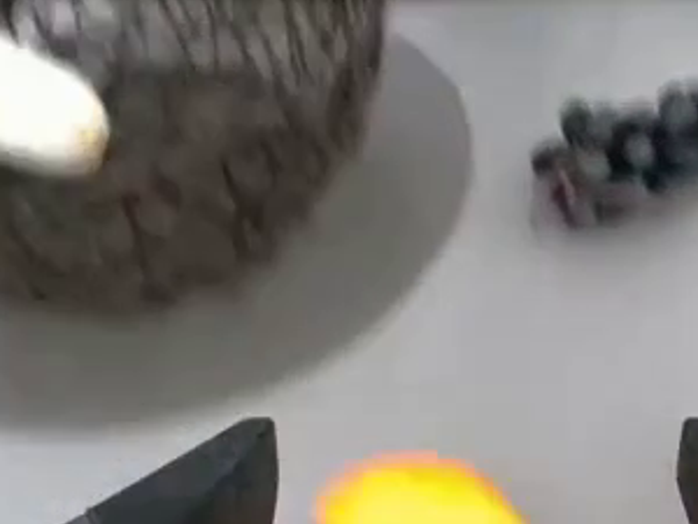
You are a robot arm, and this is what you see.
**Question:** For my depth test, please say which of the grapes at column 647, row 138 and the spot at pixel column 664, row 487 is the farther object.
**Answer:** grapes at column 647, row 138

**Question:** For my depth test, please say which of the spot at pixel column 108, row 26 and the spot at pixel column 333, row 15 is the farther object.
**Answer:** spot at pixel column 108, row 26

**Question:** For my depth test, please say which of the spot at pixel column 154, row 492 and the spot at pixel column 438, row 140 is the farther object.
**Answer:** spot at pixel column 438, row 140

